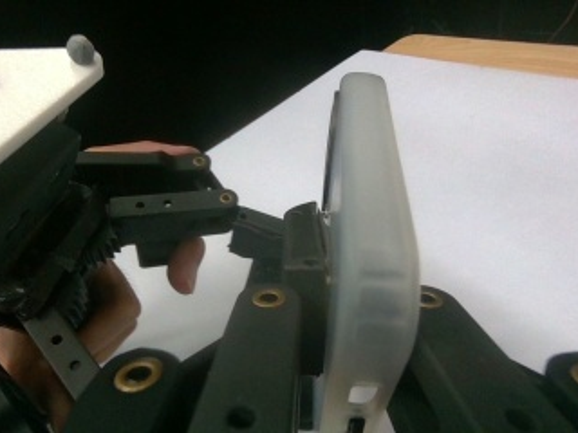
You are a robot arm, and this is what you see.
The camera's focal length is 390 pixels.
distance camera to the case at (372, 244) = 6.4 centimetres
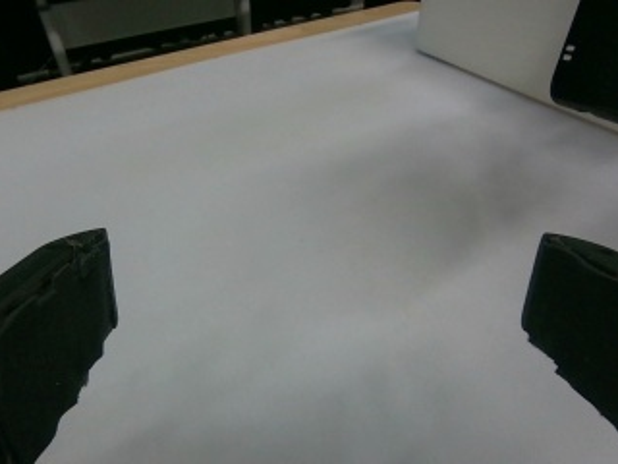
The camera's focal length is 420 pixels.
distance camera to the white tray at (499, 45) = 37.7 centimetres
